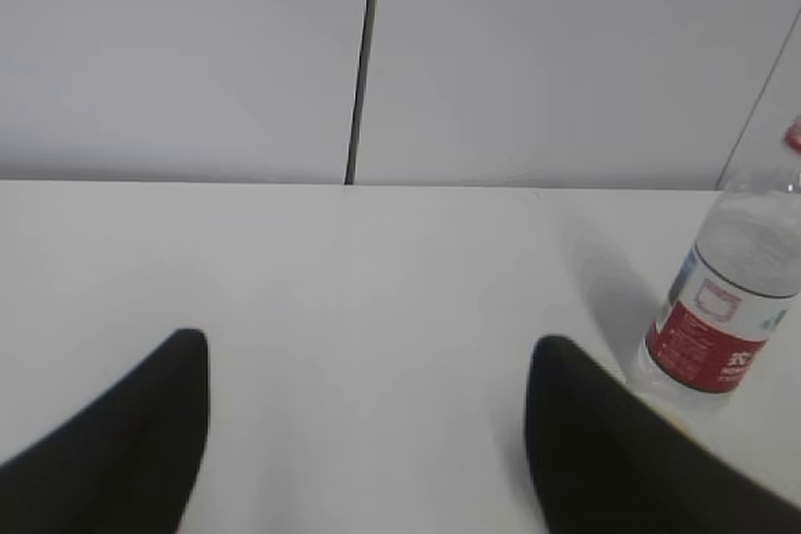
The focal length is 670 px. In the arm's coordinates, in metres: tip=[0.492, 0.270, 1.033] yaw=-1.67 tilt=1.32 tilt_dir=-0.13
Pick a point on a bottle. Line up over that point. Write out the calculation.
Bottle: pixel (733, 291)
Spot straight below the gripper: below the picture
Offset right in the picture ≈ 0.229 m
Offset up in the picture ≈ 0.206 m
Picture right, in the arm's axes = (cos(yaw), sin(yaw)) = (cos(-1.67), sin(-1.67)) = (-0.099, -0.995)
Picture up, in the arm's axes = (-sin(yaw), cos(yaw)) = (0.995, -0.099)
Move = offset right * picture right + offset up * picture up = 0.229 * (-0.099, -0.995) + 0.206 * (0.995, -0.099) = (0.182, -0.248) m
New position = tip + move = (0.492, 0.270) + (0.182, -0.248) = (0.674, 0.022) m
Distance to move = sqrt(0.182^2 + (-0.248)^2) = 0.308 m
Lined up before moving (within 0.02 m)? 0.308 >= 0.02, so no
